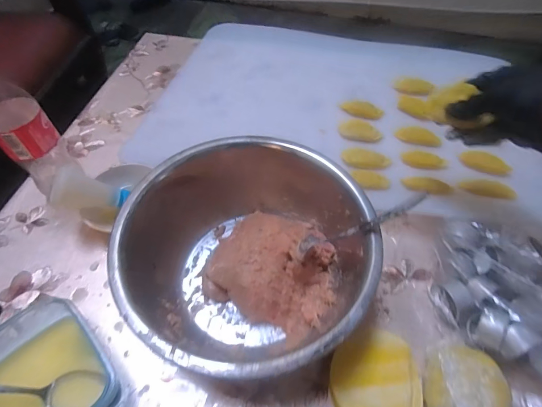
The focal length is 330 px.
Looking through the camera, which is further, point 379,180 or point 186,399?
point 379,180

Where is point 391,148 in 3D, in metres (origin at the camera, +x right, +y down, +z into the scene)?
(0.192, -0.088, 0.527)

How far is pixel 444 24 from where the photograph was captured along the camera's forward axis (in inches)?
79.54

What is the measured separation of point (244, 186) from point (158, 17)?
7.053 feet

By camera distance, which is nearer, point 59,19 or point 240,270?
point 240,270

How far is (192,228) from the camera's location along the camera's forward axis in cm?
42.3

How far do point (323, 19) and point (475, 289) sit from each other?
222.2 centimetres

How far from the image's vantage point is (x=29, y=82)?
1.415 metres

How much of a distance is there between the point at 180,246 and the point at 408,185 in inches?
12.98

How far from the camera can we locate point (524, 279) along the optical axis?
352 mm

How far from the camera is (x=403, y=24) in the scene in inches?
84.32

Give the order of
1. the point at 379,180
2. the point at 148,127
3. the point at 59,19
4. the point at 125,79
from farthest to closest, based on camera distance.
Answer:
the point at 59,19 > the point at 125,79 > the point at 148,127 > the point at 379,180

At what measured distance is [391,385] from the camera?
318mm

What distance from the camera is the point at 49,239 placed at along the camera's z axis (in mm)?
439

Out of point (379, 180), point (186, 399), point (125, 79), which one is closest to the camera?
point (186, 399)

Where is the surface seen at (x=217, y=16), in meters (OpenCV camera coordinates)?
(-0.345, -1.217, 2.156)

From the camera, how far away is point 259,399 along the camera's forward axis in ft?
1.095

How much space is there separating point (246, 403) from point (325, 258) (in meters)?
0.174

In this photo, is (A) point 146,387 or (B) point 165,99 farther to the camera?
(B) point 165,99

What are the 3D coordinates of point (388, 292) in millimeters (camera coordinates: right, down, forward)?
(141, 106, 396)

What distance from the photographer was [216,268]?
38.0 centimetres

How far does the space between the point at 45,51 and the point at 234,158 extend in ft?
4.755

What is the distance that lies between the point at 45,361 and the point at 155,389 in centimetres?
12.7
